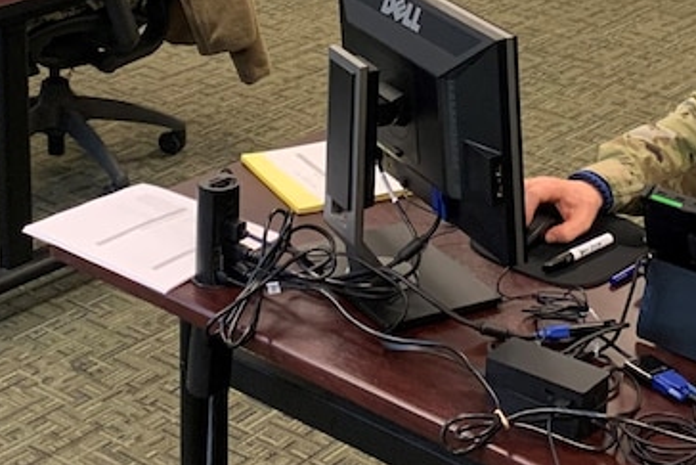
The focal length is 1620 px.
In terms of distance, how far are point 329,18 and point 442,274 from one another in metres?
3.31

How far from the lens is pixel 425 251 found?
6.67 feet

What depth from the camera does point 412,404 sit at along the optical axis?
68.3 inches

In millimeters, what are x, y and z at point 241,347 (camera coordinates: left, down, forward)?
(124, 134, 1925)

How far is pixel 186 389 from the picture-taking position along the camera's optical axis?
2.15 metres

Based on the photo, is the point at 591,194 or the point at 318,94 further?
the point at 318,94

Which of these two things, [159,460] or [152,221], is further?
[159,460]

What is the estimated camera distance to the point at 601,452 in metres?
1.64

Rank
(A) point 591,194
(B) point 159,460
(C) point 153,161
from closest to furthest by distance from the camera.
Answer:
(A) point 591,194 < (B) point 159,460 < (C) point 153,161

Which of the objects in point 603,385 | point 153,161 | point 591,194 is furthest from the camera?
point 153,161

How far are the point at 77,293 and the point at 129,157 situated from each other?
2.40 ft

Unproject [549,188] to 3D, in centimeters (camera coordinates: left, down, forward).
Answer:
(-26, -6, 209)

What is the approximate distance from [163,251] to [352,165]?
330 mm

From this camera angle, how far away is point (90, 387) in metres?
3.13

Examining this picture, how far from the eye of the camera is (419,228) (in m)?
2.13

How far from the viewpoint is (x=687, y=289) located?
177 centimetres

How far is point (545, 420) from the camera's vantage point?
168 centimetres

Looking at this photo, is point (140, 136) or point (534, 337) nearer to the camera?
point (534, 337)

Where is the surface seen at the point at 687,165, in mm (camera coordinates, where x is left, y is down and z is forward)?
(-491, -96, 2323)

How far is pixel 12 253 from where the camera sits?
3437 mm

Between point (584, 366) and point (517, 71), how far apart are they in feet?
1.08

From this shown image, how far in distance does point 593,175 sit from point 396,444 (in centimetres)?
50

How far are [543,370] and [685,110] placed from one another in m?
0.79
